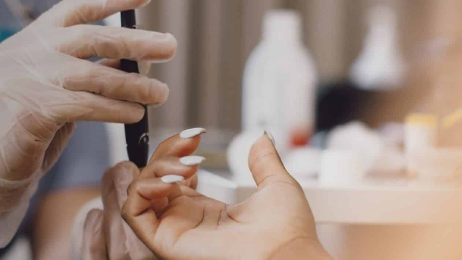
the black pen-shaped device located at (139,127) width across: 18 mm
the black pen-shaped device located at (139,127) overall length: 107 mm
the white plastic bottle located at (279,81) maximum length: 192 mm
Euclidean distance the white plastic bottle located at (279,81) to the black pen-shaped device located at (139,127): 493 mm
